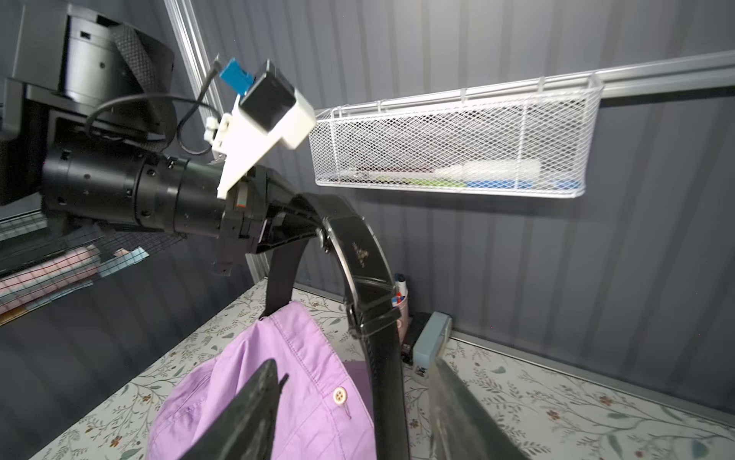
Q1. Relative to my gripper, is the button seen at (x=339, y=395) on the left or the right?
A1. left

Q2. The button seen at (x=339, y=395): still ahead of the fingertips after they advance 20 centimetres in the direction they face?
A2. no

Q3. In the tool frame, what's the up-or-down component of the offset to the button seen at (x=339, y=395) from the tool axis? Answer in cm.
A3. down 14.9 centimetres

